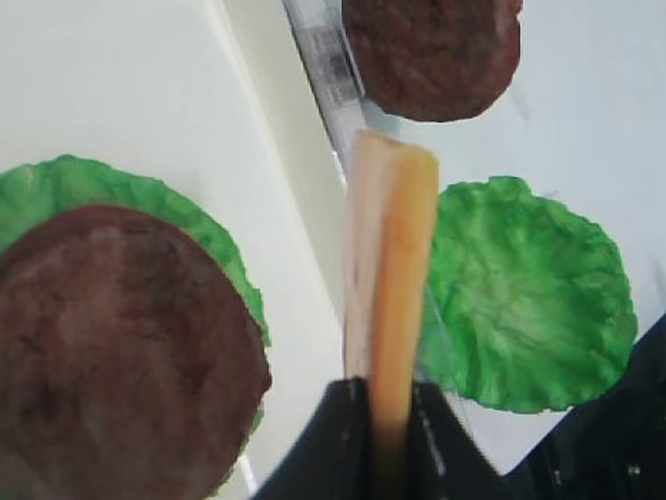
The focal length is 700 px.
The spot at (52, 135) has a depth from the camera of 24 centimetres.
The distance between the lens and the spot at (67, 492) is 19 centimetres.
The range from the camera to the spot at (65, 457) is 19 centimetres.
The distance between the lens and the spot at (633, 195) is 51 centimetres.
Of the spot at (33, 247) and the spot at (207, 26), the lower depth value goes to the spot at (33, 247).
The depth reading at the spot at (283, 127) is 29 centimetres.
